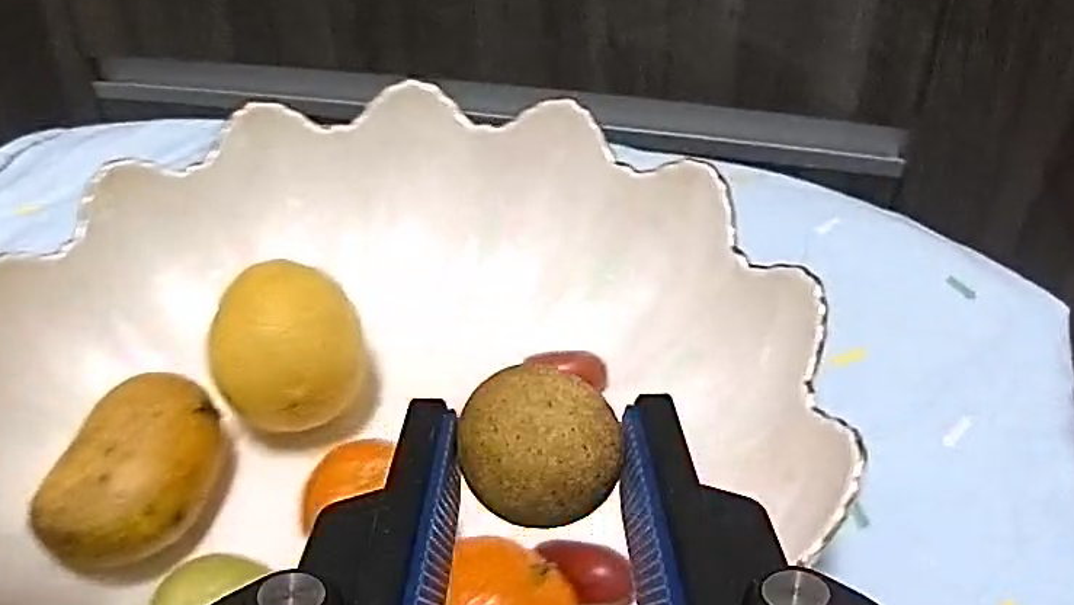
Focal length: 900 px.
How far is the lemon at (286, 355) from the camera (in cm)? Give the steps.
Real size ≈ 5.4 cm
Edges: (270, 261), (299, 429)
Apparent size = √((299 - 270)² + (429 - 261)²) = 170 px
Distance = focal length × real size / apparent size = 900 × 5.4 / 170 = 28.6 cm
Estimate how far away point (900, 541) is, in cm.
25.5
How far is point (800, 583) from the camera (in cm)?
7.8
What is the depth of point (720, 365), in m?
0.277
